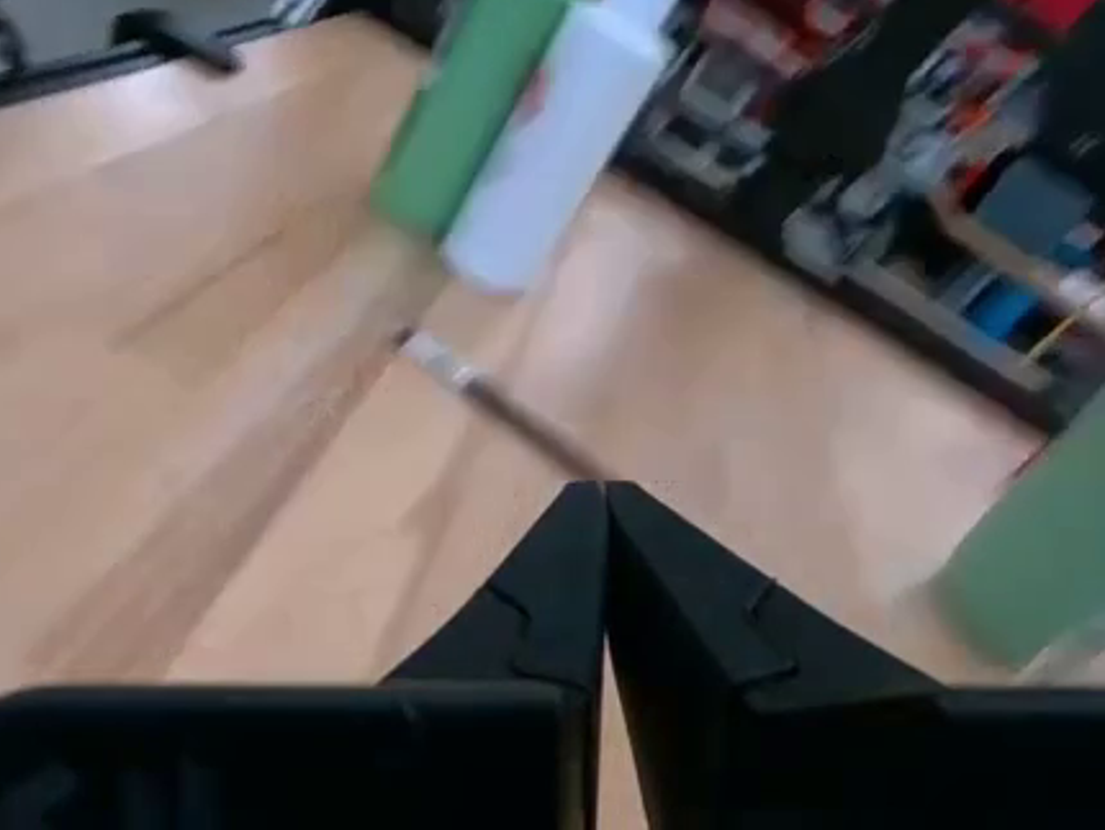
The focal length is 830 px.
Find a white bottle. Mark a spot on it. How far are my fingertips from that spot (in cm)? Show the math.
Where the fingertips would meet: pixel (598, 512), depth ≈ 10.9 cm
White bottle: pixel (607, 55), depth ≈ 34.3 cm
Ahead = object depth - fingertip depth = 34.3 - 10.9 = 23.4 cm
Right of the fingertips ≈ 2.7 cm
Down from the fingertips ≈ -14.9 cm
Distance = √(ahead² + right² + down²) = √(23.4² + 2.7² + (-14.9)²) = 27.9 cm
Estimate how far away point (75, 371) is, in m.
0.25
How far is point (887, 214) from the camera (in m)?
2.17
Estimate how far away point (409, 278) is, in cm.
38.4
